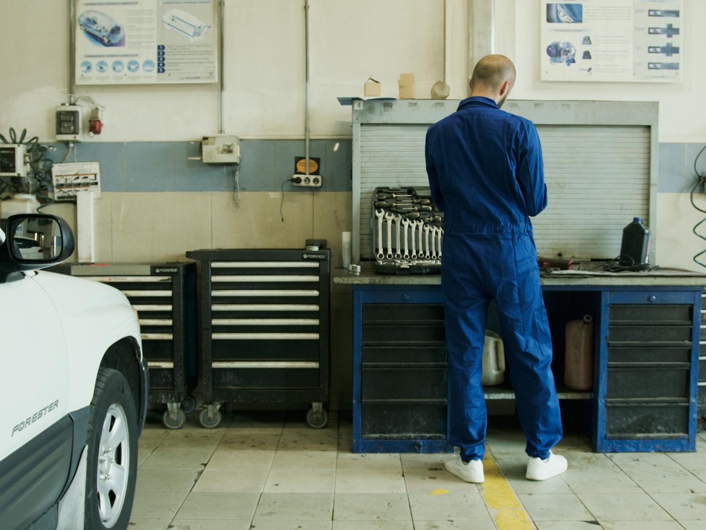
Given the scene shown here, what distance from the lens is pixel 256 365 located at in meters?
3.13

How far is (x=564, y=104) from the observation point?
132 inches

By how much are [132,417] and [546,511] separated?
4.80 ft

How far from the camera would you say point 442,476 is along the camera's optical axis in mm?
2592

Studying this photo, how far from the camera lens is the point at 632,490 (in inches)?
96.9

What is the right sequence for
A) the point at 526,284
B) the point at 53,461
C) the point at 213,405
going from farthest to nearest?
the point at 213,405 → the point at 526,284 → the point at 53,461

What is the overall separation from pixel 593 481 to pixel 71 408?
201 cm

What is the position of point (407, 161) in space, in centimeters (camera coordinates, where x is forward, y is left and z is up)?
(337, -28, 55)

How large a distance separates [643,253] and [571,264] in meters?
0.37

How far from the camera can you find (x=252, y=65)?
3510mm

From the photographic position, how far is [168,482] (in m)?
2.52

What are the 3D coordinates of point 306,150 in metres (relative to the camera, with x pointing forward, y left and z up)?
(3.51, 0.26, 0.63)

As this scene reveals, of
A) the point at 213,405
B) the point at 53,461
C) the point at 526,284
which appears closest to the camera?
the point at 53,461

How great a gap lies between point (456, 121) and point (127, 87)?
6.45ft

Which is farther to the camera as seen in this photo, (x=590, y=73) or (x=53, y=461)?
(x=590, y=73)

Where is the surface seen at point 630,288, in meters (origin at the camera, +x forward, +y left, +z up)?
(2.83, -1.22, -0.10)

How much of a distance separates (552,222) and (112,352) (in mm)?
2405

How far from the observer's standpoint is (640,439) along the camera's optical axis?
2.87 meters

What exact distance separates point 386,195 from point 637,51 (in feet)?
5.34

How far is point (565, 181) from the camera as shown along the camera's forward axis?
343 cm

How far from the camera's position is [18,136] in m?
3.53

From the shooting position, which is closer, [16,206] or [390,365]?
[390,365]

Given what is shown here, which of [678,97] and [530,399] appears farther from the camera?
[678,97]
